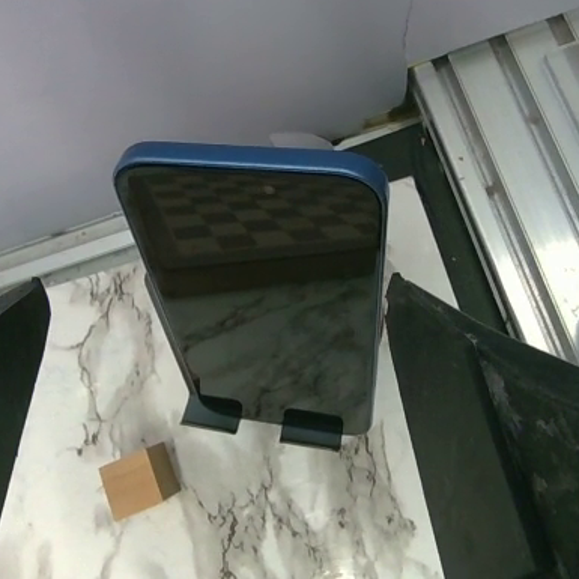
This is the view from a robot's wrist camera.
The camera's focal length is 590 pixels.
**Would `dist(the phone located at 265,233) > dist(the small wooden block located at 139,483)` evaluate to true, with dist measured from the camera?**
no

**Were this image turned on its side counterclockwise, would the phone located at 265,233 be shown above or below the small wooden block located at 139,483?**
above

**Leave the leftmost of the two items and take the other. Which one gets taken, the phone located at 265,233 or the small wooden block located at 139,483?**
the phone

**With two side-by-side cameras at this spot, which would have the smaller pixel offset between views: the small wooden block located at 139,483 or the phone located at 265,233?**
the small wooden block

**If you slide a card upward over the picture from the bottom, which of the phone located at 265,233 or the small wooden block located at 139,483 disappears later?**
the phone

